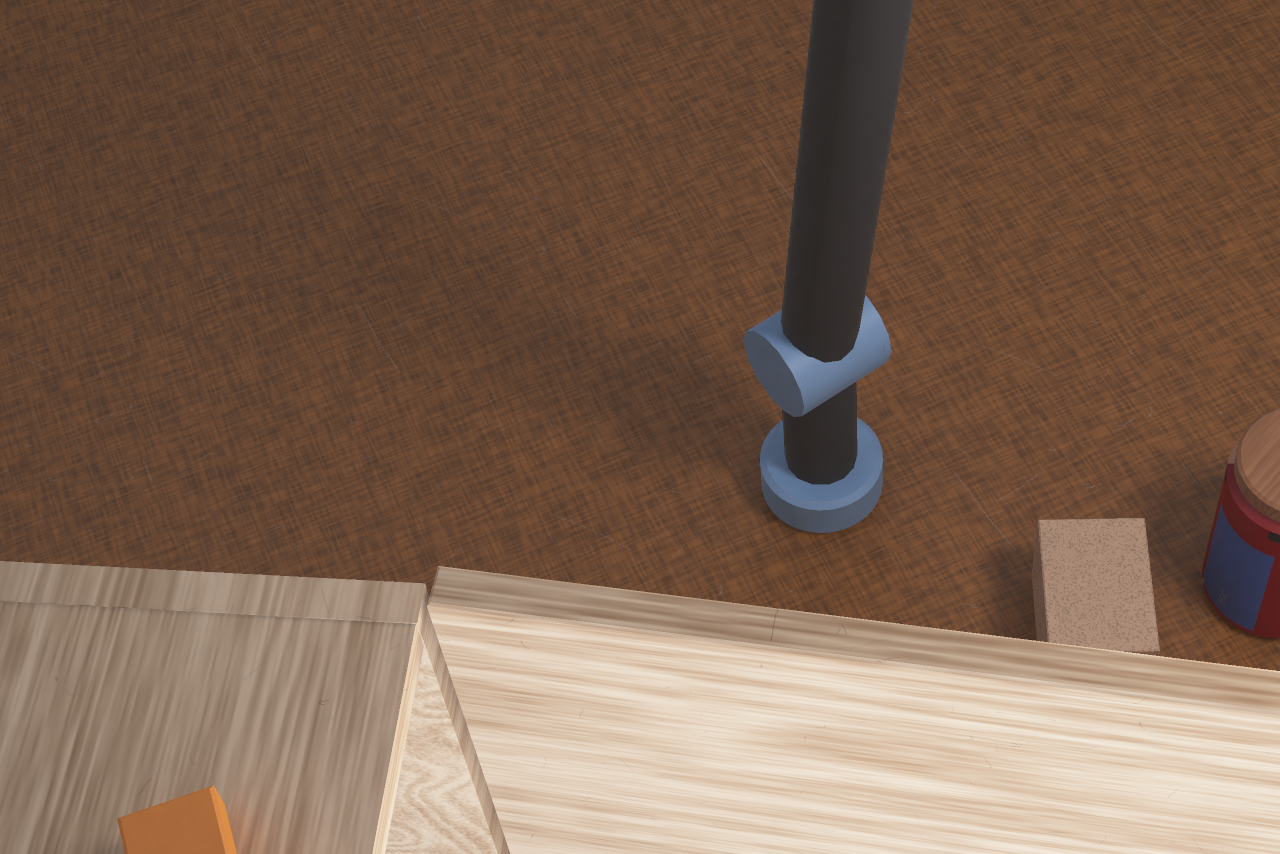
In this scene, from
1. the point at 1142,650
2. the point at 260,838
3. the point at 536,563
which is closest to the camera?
the point at 260,838

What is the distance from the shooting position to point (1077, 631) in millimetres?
1270

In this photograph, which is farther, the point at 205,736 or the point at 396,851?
the point at 396,851

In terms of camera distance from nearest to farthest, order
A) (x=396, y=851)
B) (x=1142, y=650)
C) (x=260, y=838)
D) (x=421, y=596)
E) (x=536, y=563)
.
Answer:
(x=260, y=838) < (x=421, y=596) < (x=396, y=851) < (x=1142, y=650) < (x=536, y=563)

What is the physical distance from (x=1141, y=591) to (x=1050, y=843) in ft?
1.963

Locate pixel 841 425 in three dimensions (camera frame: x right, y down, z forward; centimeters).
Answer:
(12.2, -0.1, 133.0)

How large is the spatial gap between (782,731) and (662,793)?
2.85 inches

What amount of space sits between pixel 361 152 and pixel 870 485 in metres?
0.487

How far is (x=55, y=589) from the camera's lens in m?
0.665

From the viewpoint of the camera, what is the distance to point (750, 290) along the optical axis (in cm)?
151.4

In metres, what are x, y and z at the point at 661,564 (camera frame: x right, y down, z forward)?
(0.014, 0.087, 1.396)

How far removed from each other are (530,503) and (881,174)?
16.22 inches

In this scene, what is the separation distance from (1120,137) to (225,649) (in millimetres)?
1060

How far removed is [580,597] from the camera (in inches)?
25.51

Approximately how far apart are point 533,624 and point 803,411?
64.6 cm

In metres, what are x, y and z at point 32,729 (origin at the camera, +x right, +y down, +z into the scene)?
(-0.177, 0.088, 0.639)

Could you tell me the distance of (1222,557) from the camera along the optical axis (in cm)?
129.5

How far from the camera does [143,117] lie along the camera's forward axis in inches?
65.24

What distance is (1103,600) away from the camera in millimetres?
1280

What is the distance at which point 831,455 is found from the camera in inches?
53.23

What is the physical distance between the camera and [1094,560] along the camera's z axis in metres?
1.295

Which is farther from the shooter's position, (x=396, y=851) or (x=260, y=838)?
(x=396, y=851)
